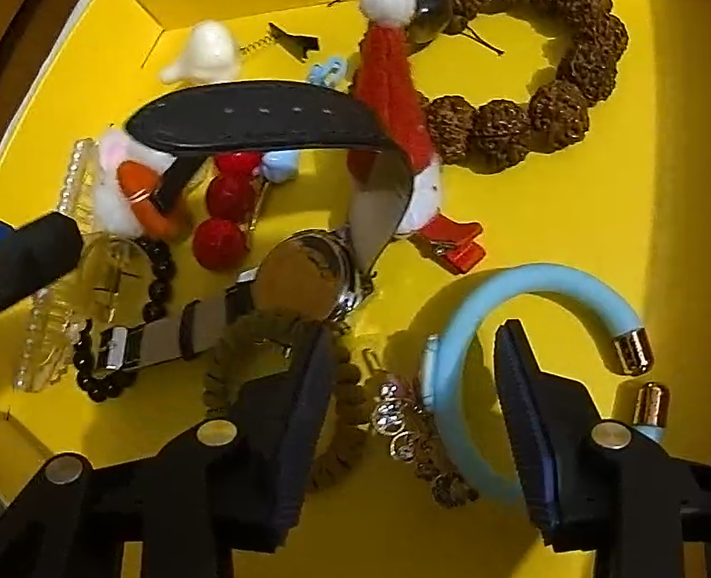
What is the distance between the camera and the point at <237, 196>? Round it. Roughly 18 centimetres
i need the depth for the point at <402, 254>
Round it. Roughly 16 centimetres
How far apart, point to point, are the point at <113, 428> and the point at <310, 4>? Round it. Roughly 21 centimetres
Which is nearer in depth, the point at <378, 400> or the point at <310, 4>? The point at <378, 400>
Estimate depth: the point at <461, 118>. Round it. Roughly 15 centimetres
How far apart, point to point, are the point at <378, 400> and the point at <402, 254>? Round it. Roughly 5 centimetres
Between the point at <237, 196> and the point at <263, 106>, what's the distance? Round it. Roughly 9 centimetres
